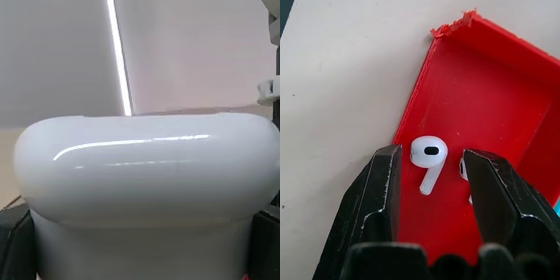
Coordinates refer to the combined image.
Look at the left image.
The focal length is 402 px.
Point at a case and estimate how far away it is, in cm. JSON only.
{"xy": [148, 207], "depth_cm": 7.6}
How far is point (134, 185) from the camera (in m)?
0.075
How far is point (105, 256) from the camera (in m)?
0.088
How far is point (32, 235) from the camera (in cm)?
9.0
